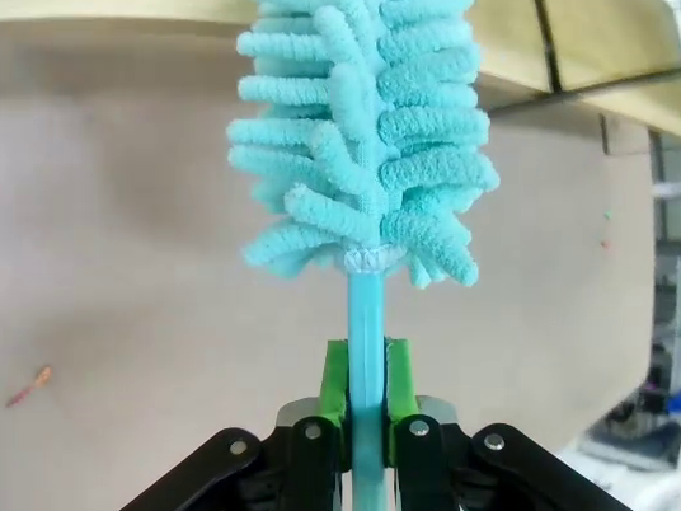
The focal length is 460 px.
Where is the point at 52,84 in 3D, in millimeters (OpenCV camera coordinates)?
(-194, -114, 253)

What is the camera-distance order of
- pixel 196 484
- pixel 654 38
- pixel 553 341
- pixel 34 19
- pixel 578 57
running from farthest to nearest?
pixel 553 341
pixel 654 38
pixel 578 57
pixel 34 19
pixel 196 484

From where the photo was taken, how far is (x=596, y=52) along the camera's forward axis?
1.012ft

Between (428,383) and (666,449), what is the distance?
6.320 feet

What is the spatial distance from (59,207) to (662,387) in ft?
6.596

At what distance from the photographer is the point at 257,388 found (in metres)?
0.342

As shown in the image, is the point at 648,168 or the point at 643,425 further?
the point at 643,425

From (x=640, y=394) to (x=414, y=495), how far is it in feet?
6.538

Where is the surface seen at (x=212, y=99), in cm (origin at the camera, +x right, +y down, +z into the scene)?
(-9.3, -11.3, 31.4)

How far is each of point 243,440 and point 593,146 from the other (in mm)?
660

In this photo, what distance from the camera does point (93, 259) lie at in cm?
27.6

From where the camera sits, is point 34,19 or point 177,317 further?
point 177,317

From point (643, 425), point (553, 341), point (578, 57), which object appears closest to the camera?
point (578, 57)

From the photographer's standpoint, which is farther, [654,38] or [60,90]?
[654,38]

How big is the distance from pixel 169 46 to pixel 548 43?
0.872ft

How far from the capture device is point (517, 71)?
251 millimetres

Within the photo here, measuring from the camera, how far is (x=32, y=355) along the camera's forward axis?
0.834ft

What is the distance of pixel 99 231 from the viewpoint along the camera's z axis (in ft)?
0.912

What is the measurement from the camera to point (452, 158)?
10.8 centimetres

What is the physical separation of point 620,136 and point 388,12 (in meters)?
0.713

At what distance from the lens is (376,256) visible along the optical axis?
112 mm

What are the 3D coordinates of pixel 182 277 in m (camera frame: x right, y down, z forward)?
(-0.110, 0.016, 0.309)

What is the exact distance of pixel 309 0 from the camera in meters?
0.102
